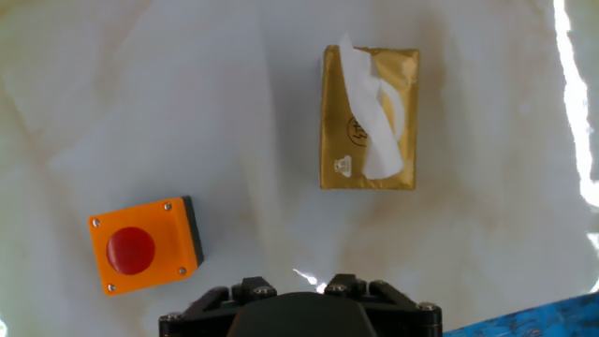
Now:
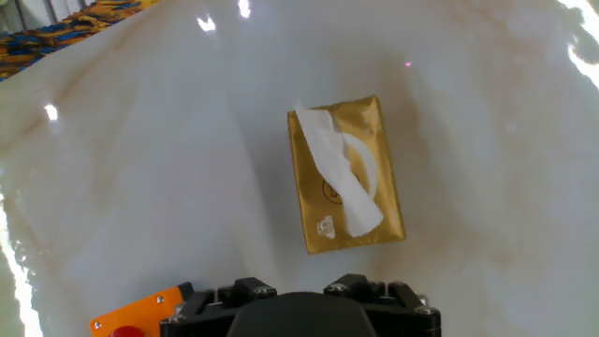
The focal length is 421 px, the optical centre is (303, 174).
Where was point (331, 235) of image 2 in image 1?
[347, 174]
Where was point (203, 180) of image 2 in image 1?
[218, 97]
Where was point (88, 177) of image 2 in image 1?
[92, 68]
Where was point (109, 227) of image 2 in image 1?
[108, 126]
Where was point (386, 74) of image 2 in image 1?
[421, 29]
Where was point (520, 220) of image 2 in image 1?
[511, 193]
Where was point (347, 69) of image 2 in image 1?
[385, 15]
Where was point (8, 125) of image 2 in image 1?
out of view
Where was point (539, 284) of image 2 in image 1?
[513, 251]
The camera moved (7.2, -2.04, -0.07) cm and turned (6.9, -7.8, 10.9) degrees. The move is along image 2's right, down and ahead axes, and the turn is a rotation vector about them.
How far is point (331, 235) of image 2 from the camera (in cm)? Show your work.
Same point in image 1: (347, 174)
Lens distortion: small
Corrected for the turn = (347, 174) rotated by (-6.9, 7.8, -10.9) degrees = (410, 211)
Shift in x = 410 - 331 = 79 px
Pixels from centre = 410 - 303 = 107 px
Depth = (focal length * move right - pixels from centre * move ahead) / shift = (421 * 7.2 - 107 * (-0.07)) / 79 = (3031.2 - (-7.49)) / 79 = 3038.69 / 79 = 38.5 cm
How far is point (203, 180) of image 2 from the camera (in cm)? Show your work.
Same point in image 1: (218, 97)
Lens distortion: small
Corrected for the turn = (218, 97) rotated by (-6.9, 7.8, -10.9) degrees = (269, 161)
Shift in x = 269 - 203 = 66 px
Pixels from centre = 269 - 303 = -34 px
Depth = (focal length * move right - pixels from centre * move ahead) / shift = (421 * 7.2 - (-34) * (-0.07)) / 66 = (3031.2 - 2.38) / 66 = 3028.82 / 66 = 45.9 cm
